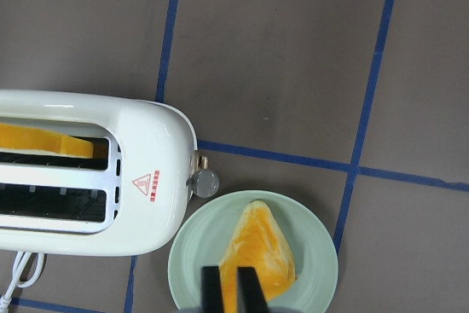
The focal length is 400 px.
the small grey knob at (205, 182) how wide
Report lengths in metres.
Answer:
Approximately 0.023 m
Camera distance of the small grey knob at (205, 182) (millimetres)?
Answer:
Approximately 332 mm
